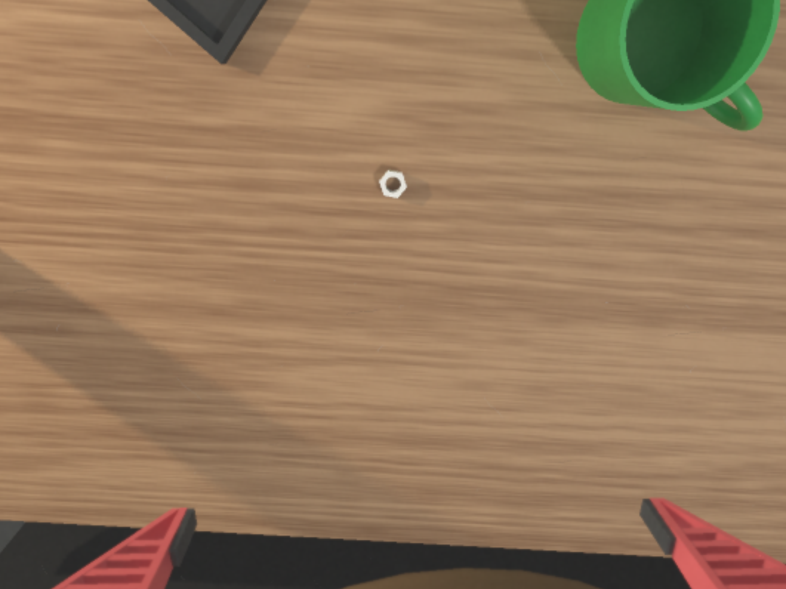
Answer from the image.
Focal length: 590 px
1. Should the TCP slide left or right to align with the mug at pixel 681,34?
Right.
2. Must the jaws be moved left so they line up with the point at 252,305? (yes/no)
Yes.
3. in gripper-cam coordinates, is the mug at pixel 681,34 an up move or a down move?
Up.
